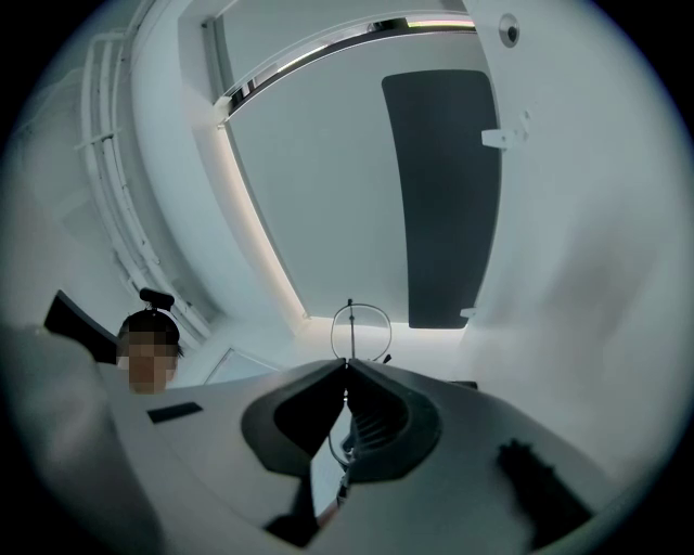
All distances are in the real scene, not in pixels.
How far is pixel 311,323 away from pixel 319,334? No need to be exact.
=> Around 14 centimeters.
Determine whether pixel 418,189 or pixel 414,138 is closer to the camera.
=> Pixel 414,138.
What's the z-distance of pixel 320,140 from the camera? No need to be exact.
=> Around 50 centimeters.
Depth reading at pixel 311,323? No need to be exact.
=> Around 123 centimeters.
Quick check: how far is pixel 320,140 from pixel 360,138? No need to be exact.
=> Around 15 centimeters.
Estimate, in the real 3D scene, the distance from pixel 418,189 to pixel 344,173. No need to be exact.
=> Around 32 centimeters.
